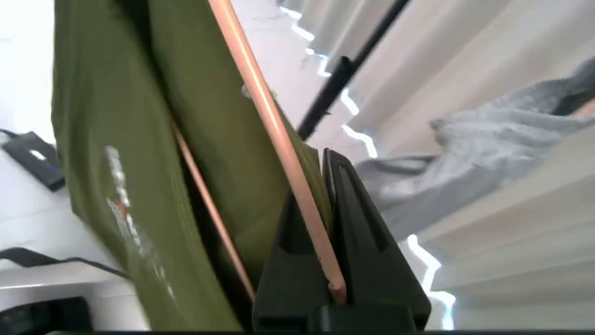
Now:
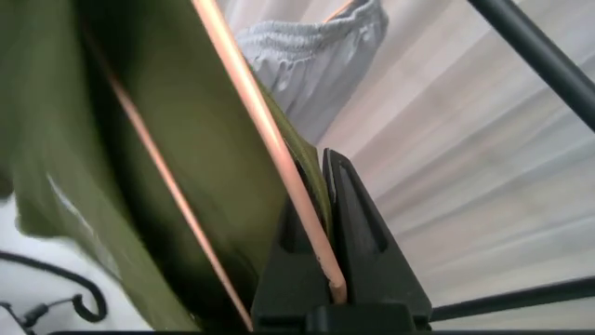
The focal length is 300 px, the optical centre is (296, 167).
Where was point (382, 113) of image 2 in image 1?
[543, 184]
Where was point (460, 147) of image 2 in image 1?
out of view
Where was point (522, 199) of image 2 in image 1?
out of view
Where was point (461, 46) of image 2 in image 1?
out of view
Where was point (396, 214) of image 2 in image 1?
[533, 305]
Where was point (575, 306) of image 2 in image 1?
out of view
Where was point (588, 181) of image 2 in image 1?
out of view
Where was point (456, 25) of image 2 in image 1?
out of view
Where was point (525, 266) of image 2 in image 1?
out of view
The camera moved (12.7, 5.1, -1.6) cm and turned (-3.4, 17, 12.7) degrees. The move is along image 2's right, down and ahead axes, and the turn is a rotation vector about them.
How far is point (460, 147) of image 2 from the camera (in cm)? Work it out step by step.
Same point in image 1: out of view, so can't triangulate
Estimated depth: about 90.6 cm
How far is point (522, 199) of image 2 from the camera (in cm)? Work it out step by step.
Same point in image 1: out of view, so can't triangulate
Estimated depth: about 84.3 cm
